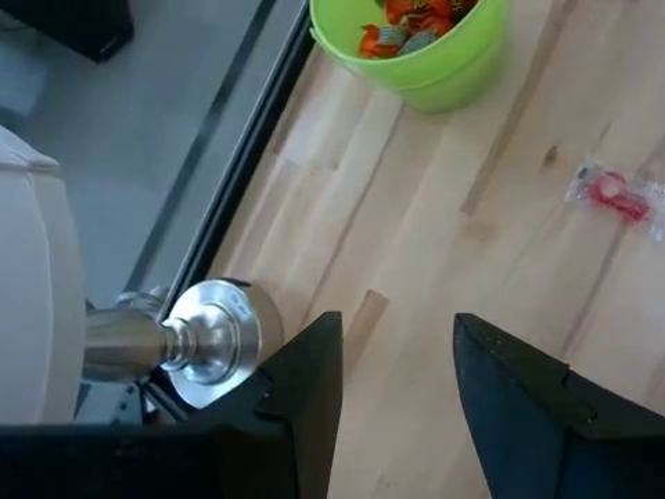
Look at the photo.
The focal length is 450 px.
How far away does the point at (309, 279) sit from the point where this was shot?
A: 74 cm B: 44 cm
B
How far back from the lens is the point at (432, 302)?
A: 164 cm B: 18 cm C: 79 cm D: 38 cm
D
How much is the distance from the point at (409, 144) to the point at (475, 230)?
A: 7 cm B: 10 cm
B
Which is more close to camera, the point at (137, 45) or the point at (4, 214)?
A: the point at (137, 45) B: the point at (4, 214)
B
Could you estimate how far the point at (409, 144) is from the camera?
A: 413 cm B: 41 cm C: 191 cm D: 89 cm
B
